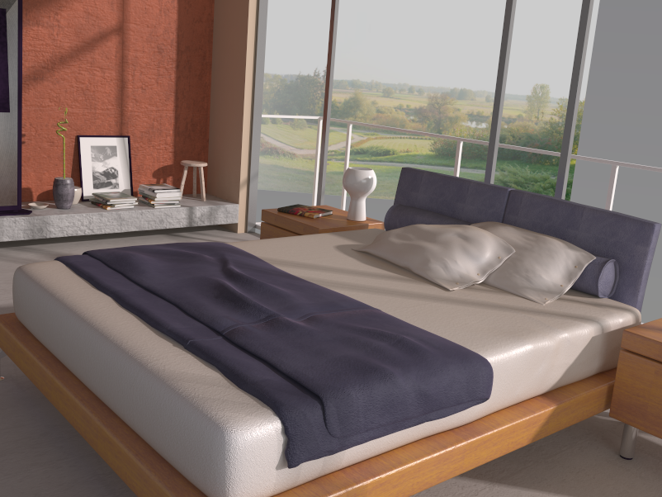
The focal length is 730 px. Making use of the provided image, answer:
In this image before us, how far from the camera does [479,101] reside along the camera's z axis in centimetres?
2305

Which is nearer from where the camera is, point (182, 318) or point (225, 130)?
point (182, 318)

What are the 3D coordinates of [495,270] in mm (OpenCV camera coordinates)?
(789, 104, 3494)

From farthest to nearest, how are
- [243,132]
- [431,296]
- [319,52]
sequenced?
[319,52]
[243,132]
[431,296]

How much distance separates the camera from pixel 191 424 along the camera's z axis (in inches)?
80.6

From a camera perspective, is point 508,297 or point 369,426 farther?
point 508,297

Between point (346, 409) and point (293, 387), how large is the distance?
6.7 inches

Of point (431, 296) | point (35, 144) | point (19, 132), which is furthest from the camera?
point (35, 144)

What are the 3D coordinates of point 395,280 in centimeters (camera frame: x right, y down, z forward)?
(31, 15, 345)

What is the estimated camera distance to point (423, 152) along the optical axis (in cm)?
2342

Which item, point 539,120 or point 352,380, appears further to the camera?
point 539,120

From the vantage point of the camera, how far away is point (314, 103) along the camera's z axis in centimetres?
2309

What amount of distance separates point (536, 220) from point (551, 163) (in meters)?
20.7

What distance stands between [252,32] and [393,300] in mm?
3972

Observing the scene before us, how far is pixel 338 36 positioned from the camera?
74.2 feet

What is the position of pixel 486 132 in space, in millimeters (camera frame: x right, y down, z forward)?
(4982, -3713, 23279)

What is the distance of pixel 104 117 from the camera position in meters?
6.30

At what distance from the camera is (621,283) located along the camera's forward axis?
346 cm

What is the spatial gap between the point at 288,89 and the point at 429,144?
4.82m

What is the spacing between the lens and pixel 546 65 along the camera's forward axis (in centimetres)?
2279

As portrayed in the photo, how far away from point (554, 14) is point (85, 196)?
64.7 feet

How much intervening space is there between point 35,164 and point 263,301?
391cm

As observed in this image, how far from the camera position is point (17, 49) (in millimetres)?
5359
